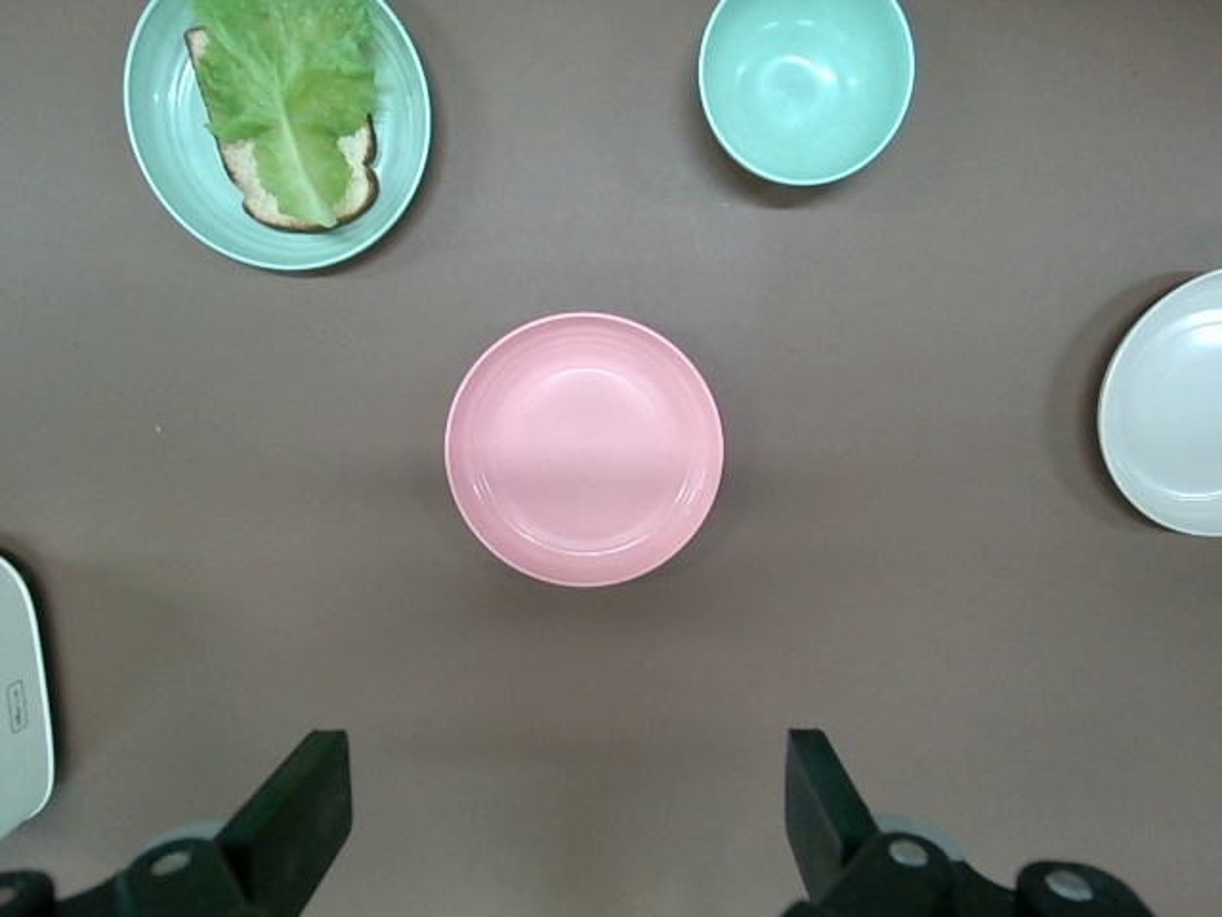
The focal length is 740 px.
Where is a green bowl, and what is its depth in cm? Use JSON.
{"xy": [808, 81], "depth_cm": 49.7}
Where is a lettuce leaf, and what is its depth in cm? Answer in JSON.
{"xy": [287, 71], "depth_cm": 47.3}
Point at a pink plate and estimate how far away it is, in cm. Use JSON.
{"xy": [583, 430], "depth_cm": 54.5}
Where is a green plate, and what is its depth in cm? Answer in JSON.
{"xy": [163, 106], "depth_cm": 49.6}
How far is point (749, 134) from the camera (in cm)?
49.9
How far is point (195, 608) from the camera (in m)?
0.574
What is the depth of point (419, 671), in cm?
58.5
